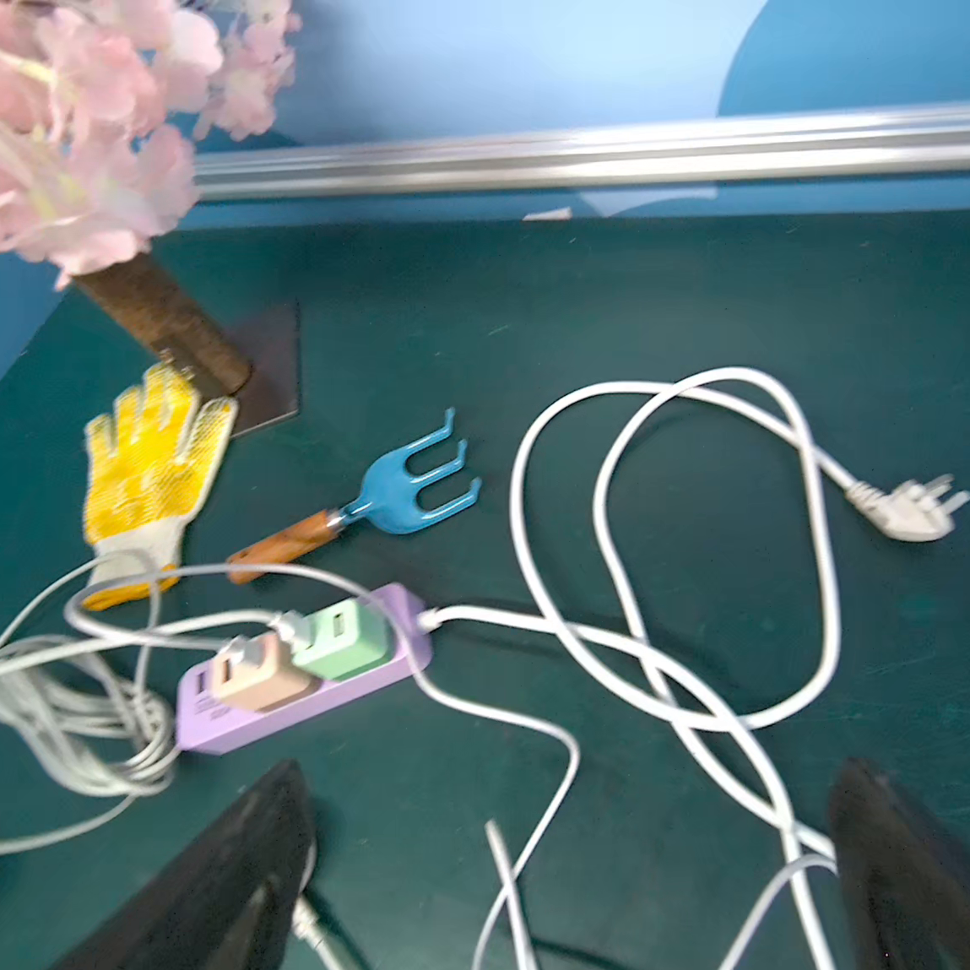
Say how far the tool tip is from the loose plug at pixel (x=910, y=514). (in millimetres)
Around 324 mm to the loose plug at pixel (x=910, y=514).
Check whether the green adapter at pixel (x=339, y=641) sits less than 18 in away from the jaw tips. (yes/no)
yes
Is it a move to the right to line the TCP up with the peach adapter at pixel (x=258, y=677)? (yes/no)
no
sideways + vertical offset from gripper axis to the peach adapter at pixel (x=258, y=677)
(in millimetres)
To center the peach adapter at pixel (x=258, y=677) on the tool axis, the gripper moves 172 mm left and 152 mm down.
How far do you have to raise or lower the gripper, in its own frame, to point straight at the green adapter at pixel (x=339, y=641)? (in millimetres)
For the arm to point straight at the green adapter at pixel (x=339, y=641), its up/down shift in the gripper frame is 136 mm down.
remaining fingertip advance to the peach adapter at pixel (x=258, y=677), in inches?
The peach adapter at pixel (x=258, y=677) is 6.9 in ahead.
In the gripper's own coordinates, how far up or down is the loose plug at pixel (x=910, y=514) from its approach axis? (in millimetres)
In the gripper's own frame, the vertical correction needed to align with the loose plug at pixel (x=910, y=514) is 85 mm down.
